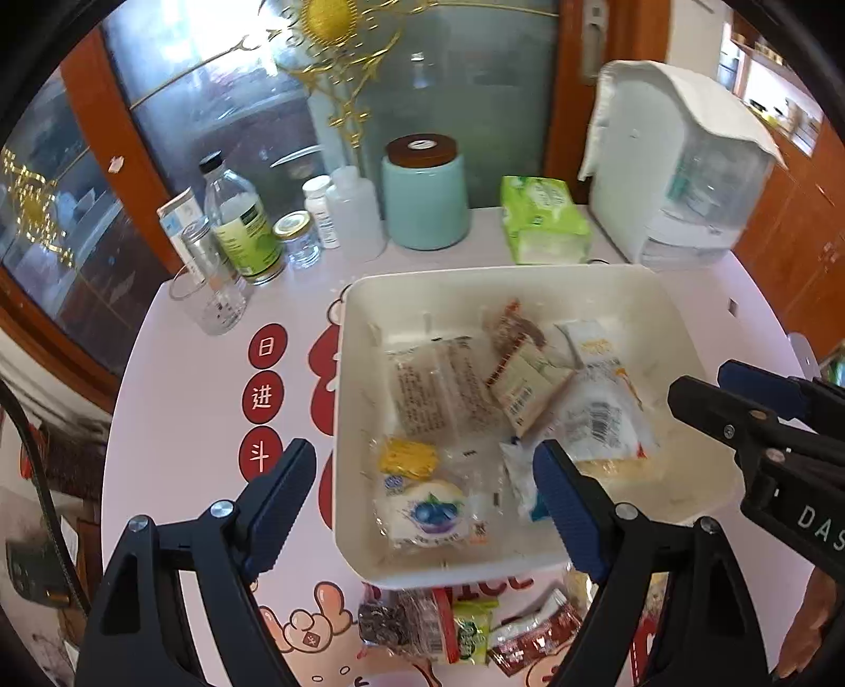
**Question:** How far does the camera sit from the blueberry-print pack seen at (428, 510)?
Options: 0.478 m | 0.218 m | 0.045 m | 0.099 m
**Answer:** 0.218 m

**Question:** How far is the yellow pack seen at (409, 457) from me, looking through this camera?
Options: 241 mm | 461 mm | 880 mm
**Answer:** 241 mm

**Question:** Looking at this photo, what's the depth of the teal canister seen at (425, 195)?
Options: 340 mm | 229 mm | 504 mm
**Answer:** 340 mm

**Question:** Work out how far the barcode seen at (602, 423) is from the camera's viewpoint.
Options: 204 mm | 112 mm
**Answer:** 204 mm

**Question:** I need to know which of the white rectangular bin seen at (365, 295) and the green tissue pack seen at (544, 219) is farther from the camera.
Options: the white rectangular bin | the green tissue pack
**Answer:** the green tissue pack

